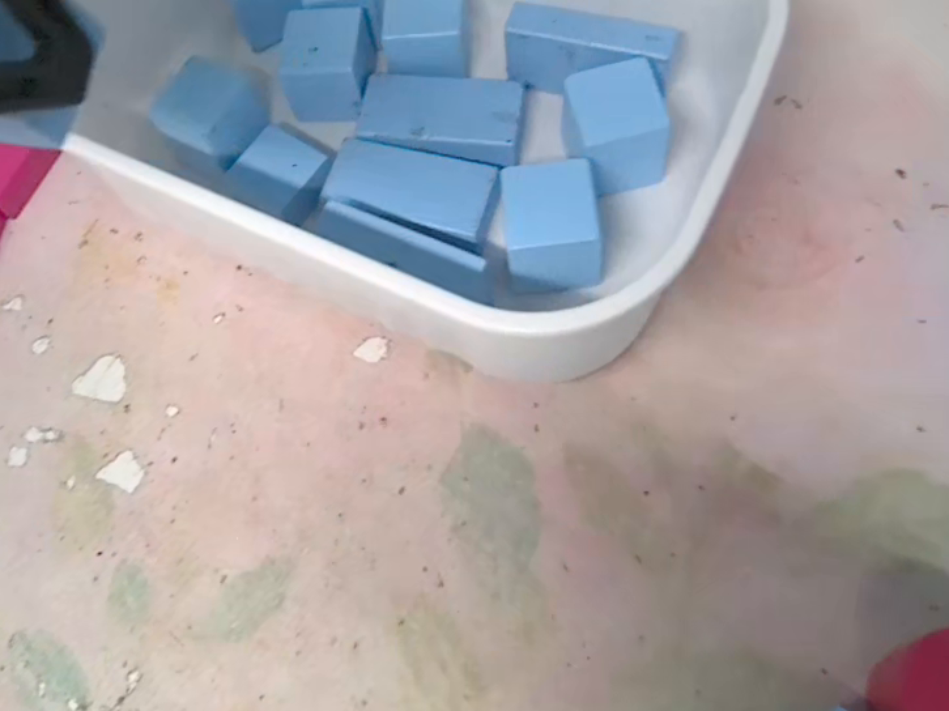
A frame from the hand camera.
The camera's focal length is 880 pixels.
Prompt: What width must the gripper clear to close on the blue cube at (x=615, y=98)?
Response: ~3.4 centimeters

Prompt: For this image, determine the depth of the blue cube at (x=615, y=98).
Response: ~30.5 centimeters

